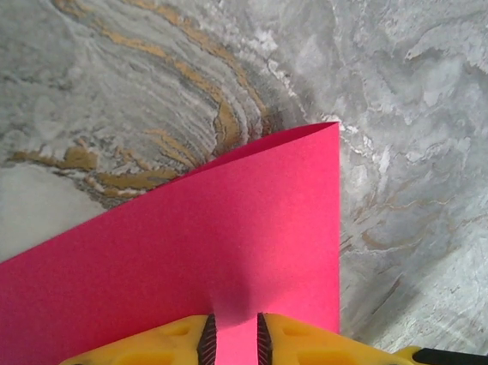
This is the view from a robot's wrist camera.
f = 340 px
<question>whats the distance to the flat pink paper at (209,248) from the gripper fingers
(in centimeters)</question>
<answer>Approx. 2.9cm.</answer>
